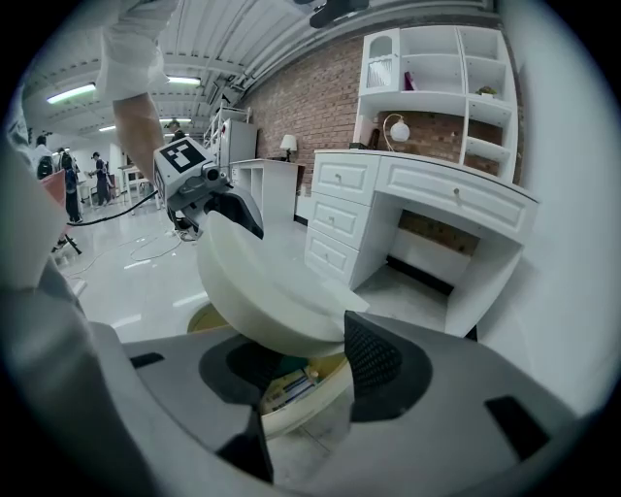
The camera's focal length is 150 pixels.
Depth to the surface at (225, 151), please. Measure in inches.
85.5
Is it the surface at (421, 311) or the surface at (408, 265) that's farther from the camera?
surface at (408, 265)
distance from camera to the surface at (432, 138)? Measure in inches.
29.9
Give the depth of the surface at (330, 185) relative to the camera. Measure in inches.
29.2
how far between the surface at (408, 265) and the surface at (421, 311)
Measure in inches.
16.6
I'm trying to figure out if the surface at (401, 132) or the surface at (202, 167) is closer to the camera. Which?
surface at (202, 167)
